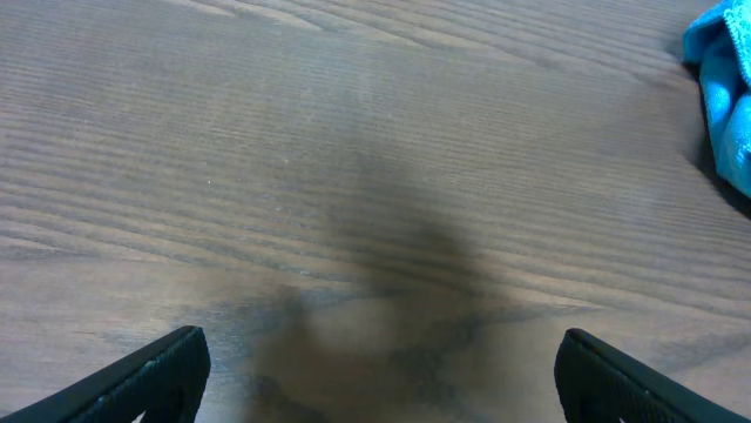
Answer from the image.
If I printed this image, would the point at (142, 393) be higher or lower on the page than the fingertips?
Lower

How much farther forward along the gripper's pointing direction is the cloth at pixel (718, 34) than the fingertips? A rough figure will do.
10 inches

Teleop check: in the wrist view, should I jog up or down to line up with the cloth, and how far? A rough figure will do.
3 inches up

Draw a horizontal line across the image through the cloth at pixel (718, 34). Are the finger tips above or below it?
Below

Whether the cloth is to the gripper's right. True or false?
True

